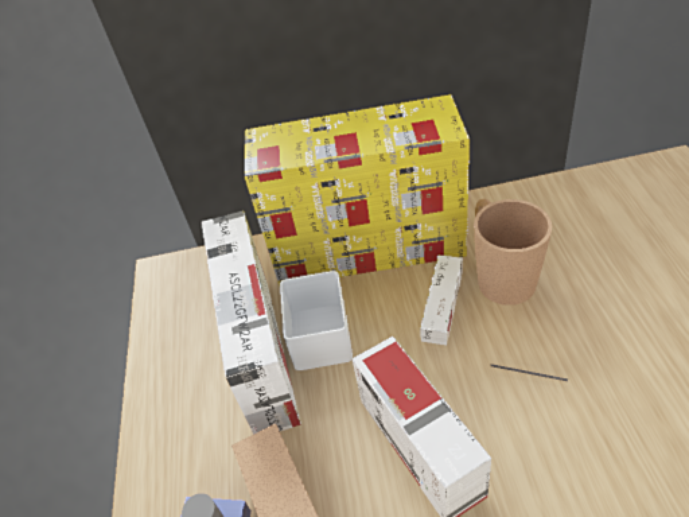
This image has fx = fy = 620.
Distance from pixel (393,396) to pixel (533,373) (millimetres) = 166 millimeters
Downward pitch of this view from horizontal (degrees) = 46 deg
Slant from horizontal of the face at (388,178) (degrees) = 90 deg
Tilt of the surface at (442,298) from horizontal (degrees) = 0 deg
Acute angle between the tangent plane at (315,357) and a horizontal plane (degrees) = 90 deg
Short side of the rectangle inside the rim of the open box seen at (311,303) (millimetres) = 60 millimeters
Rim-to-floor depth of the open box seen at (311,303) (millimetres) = 55 millimeters
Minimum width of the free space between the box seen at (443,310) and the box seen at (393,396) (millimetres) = 53 millimeters
